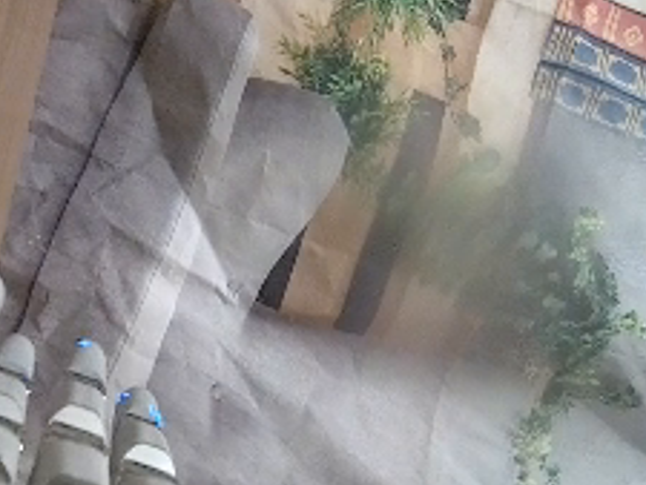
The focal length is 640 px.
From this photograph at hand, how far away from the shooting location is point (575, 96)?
25.29 inches

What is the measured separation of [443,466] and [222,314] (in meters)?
0.225

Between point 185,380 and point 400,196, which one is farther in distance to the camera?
point 400,196

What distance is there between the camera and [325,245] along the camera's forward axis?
572 millimetres

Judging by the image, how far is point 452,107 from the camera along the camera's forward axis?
0.600 m

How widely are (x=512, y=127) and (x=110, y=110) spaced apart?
334 millimetres

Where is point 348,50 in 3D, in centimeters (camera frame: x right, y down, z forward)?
(1.3, -14.2, 57.8)

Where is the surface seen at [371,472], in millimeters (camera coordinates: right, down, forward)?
(38, 179, 557)

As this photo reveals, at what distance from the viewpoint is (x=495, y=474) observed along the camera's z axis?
0.604 m

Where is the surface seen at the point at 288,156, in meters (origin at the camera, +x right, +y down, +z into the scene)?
(-0.033, -0.064, 0.560)

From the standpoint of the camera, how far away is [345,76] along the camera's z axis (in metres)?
0.572

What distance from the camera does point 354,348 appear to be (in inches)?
23.03

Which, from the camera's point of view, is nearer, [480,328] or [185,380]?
[185,380]

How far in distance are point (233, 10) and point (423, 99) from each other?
169 mm

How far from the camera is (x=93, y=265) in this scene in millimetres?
507

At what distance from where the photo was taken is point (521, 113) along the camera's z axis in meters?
0.622

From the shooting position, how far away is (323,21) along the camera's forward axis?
1.887 ft

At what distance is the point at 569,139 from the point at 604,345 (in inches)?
6.34

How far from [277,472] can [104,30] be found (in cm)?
37.2

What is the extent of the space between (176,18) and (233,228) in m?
0.167
